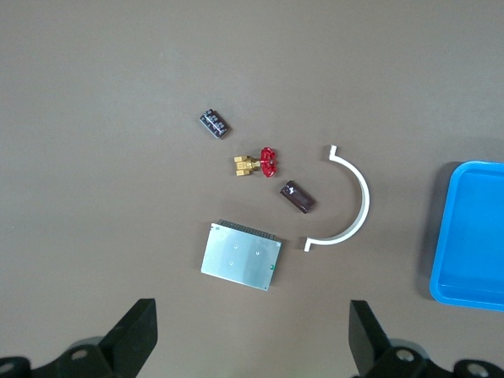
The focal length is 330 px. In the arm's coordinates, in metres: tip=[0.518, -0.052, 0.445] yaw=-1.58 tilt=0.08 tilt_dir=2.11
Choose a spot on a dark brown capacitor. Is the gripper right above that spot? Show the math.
Dark brown capacitor: at (292, 190)
Where the gripper would land: (284, 196)
Gap right in the picture ≈ 0.015 m
Gap up in the picture ≈ 0.012 m
Picture right, in the arm's axes = (cos(yaw), sin(yaw)) = (cos(-1.58), sin(-1.58)) = (-0.009, -1.000)
Picture up, in the arm's axes = (-sin(yaw), cos(yaw)) = (1.000, -0.009)
Move = gap right × picture right + gap up × picture up = 0.015 × (-0.009, -1.000) + 0.012 × (1.000, -0.009) = (0.012, -0.015) m
Goal = tip + move = (0.518, -0.052) + (0.012, -0.015) = (0.530, -0.067) m
Length of the move = √(0.012² + (-0.015)²) = 0.019 m
Lined up (within 0.02 m)? 0.019 < 0.02, so yes
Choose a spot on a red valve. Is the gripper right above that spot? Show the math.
Red valve: at (267, 160)
Where the gripper would land: (284, 196)
Gap right in the picture ≈ -0.026 m
Gap up in the picture ≈ 0.068 m
Picture right, in the arm's axes = (cos(yaw), sin(yaw)) = (cos(-1.58), sin(-1.58)) = (-0.009, -1.000)
Picture up, in the arm's axes = (-sin(yaw), cos(yaw)) = (1.000, -0.009)
Move = gap right × picture right + gap up × picture up = -0.026 × (-0.009, -1.000) + 0.068 × (1.000, -0.009) = (0.068, 0.025) m
Goal = tip + move = (0.518, -0.052) + (0.068, 0.025) = (0.586, -0.027) m
Length of the move = √(0.068² + 0.025²) = 0.072 m
Lined up (within 0.02 m)? 0.072 ≥ 0.02, so no
